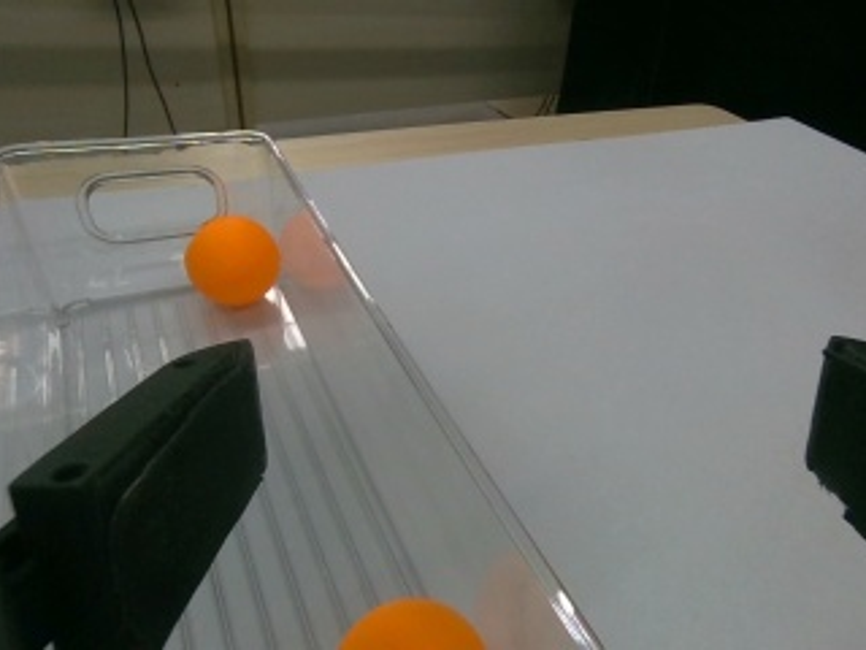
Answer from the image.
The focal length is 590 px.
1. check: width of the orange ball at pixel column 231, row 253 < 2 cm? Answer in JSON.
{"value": false}
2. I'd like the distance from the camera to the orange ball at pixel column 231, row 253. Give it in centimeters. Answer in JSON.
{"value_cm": 25.1}
